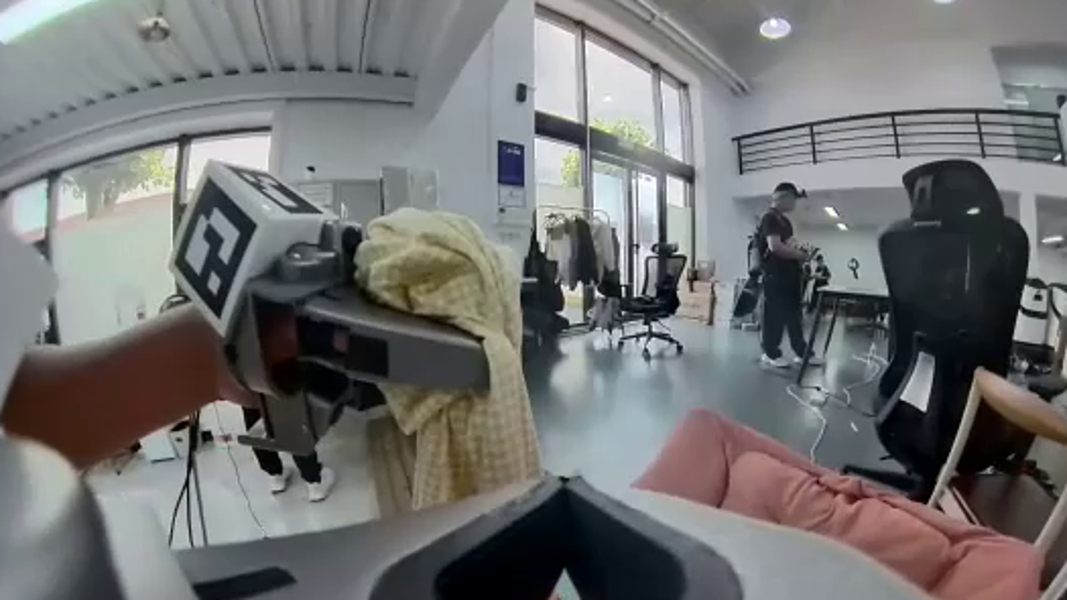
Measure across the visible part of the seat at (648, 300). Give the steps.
Real size ≈ 59.0 cm
Endpoints: (623, 300), (677, 302)
Apparent size = √((677 - 623)² + (302 - 300)²) = 54 px
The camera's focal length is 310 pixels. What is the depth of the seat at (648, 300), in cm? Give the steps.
Distance = focal length · real size / apparent size = 310 · 59.0 / 54 = 338.7 cm
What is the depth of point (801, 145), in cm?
442.9
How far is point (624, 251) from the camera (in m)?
4.49
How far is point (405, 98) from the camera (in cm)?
216.2
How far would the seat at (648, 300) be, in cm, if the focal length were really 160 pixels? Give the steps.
Distance = focal length · real size / apparent size = 160 · 59.0 / 54 = 174.8 cm
